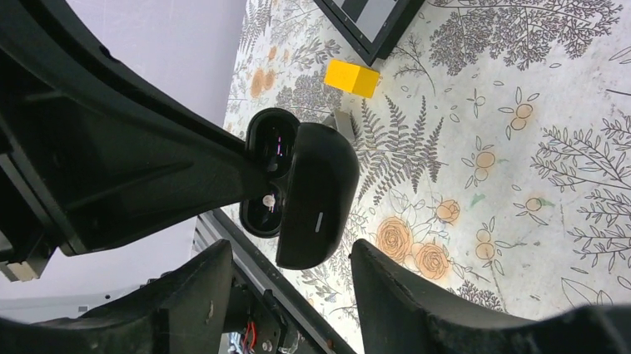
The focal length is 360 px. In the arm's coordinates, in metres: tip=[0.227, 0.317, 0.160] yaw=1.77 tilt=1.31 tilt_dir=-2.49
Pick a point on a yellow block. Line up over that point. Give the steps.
Yellow block: at (352, 78)
Spot straight below the gripper: (291, 247)
Offset right in the image ≈ -0.101 m (as if seen from straight overhead; perspective puts the point's pixel right of the landing spot)
Offset up in the image ≈ 0.160 m
Image right, in the arm's axes = (cos(yaw), sin(yaw)) = (cos(1.77), sin(1.77)) = (-0.198, 0.980)
Image up, in the arm's axes = (-sin(yaw), cos(yaw)) = (-0.980, -0.198)
Move = offset right × image right + offset up × image up = -0.101 × (-0.198, 0.980) + 0.160 × (-0.980, -0.198) = (-0.137, -0.131) m
New position = tip + move = (0.227, 0.317) + (-0.137, -0.131) = (0.090, 0.186) m
Distance to move = √((-0.137)² + (-0.131)²) = 0.190 m
Lined up to begin with (within 0.02 m)? 0.190 ≥ 0.02, so no
